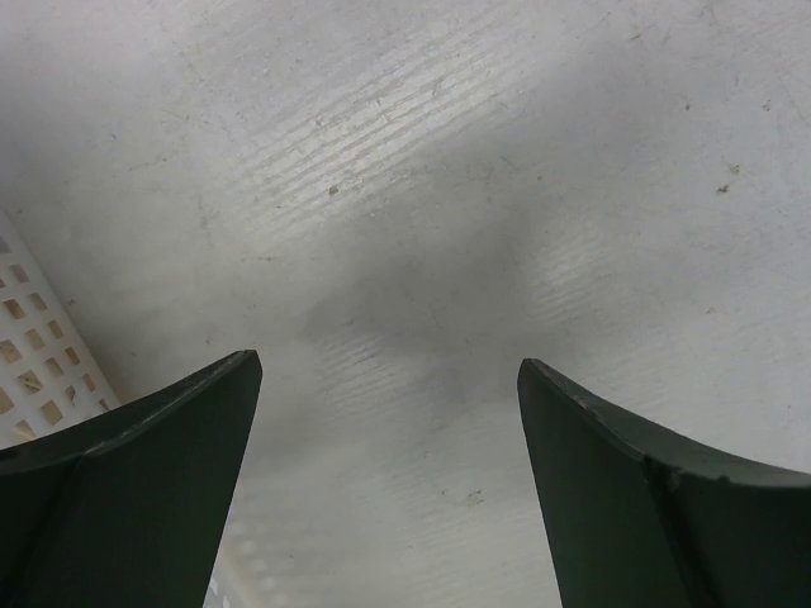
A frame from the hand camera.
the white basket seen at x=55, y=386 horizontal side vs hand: left
